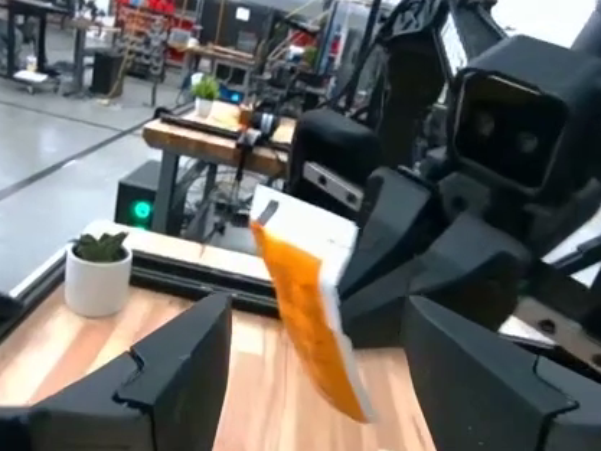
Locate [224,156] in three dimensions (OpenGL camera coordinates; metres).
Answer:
(-0.267, 0.240, -1.625)

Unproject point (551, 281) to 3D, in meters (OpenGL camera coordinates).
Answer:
(0.097, -0.022, -0.182)

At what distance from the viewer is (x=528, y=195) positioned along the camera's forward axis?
0.192 m

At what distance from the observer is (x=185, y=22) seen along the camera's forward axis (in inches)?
189.78

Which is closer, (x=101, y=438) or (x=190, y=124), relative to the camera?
(x=101, y=438)

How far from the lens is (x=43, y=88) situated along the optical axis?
16.898ft

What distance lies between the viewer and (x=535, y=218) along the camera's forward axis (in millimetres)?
194

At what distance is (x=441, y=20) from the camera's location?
42.0 centimetres

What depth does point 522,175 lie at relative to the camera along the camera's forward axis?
0.625 feet

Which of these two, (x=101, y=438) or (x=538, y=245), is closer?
(x=101, y=438)

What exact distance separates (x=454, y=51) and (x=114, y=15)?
561.5 centimetres

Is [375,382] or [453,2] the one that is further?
[375,382]

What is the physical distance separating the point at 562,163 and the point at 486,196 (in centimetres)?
3.0

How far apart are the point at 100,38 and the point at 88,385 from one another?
19.655ft

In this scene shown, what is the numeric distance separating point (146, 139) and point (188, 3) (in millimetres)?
3721

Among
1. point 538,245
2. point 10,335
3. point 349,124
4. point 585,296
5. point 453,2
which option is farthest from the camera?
point 10,335

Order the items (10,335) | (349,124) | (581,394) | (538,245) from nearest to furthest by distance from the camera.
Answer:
(581,394) → (538,245) → (349,124) → (10,335)

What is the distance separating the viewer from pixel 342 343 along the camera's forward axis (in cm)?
12.1

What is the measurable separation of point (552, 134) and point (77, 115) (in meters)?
5.485

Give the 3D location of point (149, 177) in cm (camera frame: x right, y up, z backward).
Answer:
(-70.0, 21.9, -214.0)

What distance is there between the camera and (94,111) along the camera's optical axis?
16.778 feet

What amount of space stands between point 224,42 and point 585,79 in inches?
191.96

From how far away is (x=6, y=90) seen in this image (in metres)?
5.148
